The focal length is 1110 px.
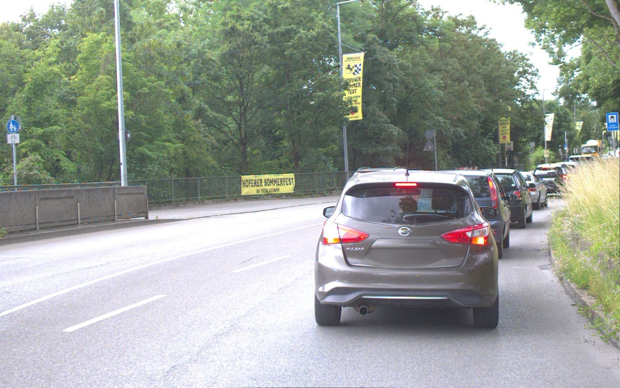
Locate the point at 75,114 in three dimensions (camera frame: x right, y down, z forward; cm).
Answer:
(-890, -285, 4231)

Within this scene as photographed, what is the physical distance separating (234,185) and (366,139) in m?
15.0

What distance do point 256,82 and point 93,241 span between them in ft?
113

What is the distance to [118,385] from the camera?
799cm

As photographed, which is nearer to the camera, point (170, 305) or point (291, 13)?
point (170, 305)

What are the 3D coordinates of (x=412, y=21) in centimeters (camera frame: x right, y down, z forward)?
(751, -1198, 7923)

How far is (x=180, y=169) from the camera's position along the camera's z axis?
51.7 metres

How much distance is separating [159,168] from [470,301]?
34.7 metres

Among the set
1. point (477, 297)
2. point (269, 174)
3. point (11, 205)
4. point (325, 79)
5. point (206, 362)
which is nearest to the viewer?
point (206, 362)

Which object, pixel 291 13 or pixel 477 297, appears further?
pixel 291 13

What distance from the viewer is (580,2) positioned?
118 feet

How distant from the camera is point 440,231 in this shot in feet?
33.1

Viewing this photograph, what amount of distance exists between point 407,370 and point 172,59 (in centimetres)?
3911

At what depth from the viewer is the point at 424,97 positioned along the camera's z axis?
7103cm

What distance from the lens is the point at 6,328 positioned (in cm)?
1063

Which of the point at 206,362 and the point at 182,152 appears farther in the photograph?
the point at 182,152

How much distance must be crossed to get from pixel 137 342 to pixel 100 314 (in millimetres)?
2061

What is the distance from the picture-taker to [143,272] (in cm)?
1629

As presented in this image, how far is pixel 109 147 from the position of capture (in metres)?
42.7

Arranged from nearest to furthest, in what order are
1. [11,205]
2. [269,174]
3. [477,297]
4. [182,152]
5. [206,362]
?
1. [206,362]
2. [477,297]
3. [11,205]
4. [182,152]
5. [269,174]

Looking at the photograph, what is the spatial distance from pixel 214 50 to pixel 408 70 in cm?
1915

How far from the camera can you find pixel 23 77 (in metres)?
42.7

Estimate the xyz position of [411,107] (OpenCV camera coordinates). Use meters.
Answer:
(6.71, -5.27, 71.46)
